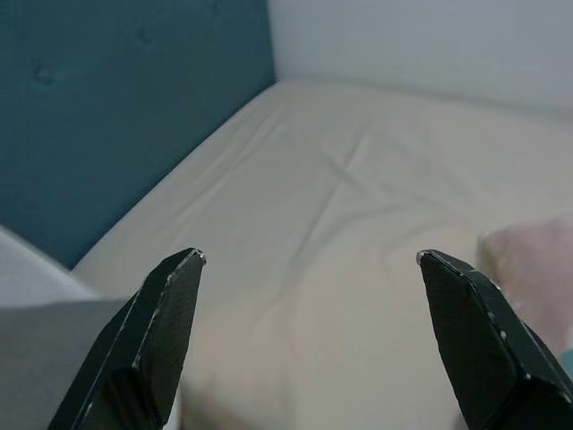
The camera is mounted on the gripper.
Prompt: I want to know how far the point at (342, 231) is from the point at (496, 108).
A: 27.0cm B: 52.3cm
Response: B

Prompt: I want to know how far the point at (72, 293) is from the point at (253, 354).
A: 27.3cm B: 19.5cm C: 9.9cm D: 13.9cm
Response: A

Prompt: I want to know how far the point at (353, 32) is from the point at (496, 247).
A: 136.2cm B: 13.3cm C: 62.7cm D: 28.9cm
Response: C

Prompt: Range to the point at (353, 32)?
A: 55.1cm B: 86.9cm
Response: B

Prompt: Let me know the depth of the point at (534, 371).
A: 23.7cm B: 9.8cm C: 15.3cm D: 6.3cm
Response: D

